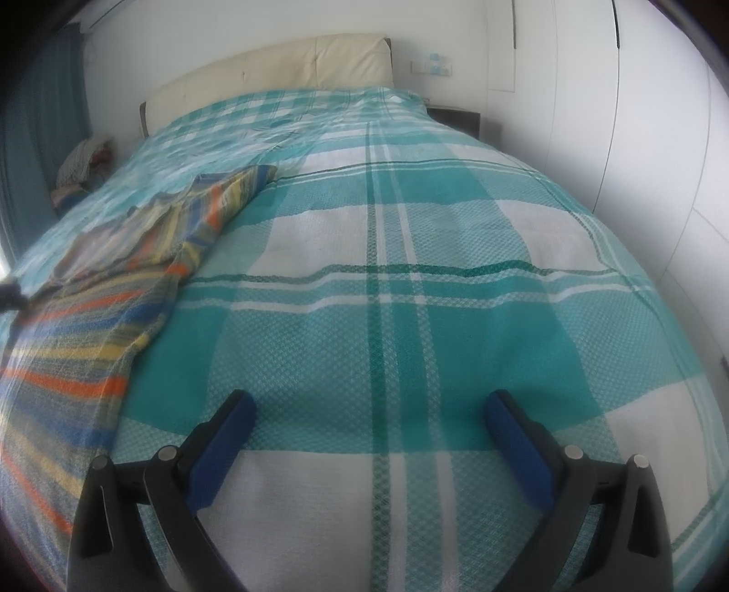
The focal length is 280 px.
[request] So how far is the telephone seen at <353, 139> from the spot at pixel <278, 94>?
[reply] telephone not visible
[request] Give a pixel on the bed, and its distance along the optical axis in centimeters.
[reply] <410, 283>, 13.7 centimeters
